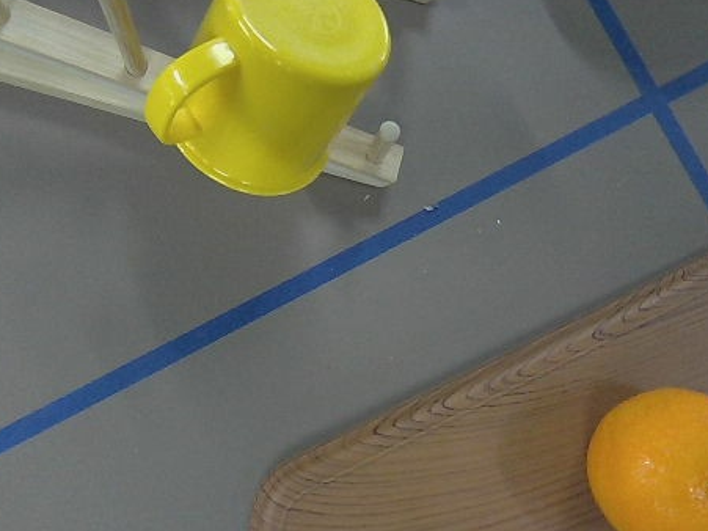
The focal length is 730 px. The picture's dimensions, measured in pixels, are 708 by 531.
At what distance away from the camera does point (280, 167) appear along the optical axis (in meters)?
0.288

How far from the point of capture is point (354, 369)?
0.351 metres

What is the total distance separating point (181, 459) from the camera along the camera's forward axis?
33.3 cm

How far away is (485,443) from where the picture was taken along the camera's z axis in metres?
0.344

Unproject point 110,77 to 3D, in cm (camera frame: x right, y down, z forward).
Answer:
(-10.1, -7.8, 29.7)

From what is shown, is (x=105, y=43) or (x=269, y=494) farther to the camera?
(x=269, y=494)

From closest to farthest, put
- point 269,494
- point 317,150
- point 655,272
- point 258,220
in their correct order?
point 317,150 < point 269,494 < point 258,220 < point 655,272

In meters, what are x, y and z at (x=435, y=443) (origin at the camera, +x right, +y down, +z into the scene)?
(0.037, 0.082, 0.340)

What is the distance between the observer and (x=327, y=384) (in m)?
0.348

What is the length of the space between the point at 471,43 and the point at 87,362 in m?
0.249

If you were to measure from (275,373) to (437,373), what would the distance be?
78 mm

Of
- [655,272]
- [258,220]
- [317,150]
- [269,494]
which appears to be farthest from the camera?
[655,272]

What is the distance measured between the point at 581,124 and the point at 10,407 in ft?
1.025

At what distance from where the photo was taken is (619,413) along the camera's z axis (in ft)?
1.078

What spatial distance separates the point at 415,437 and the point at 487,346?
5.9cm

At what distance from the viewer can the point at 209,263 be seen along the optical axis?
346mm

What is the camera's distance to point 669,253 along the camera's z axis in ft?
1.255

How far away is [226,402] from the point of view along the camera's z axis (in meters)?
0.340

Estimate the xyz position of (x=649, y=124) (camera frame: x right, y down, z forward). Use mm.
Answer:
(153, -73, 390)

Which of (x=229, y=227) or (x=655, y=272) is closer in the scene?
(x=229, y=227)

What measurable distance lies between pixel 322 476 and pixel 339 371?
49 millimetres

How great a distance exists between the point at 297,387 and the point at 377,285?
63 mm

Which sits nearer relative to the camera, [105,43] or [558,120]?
[105,43]
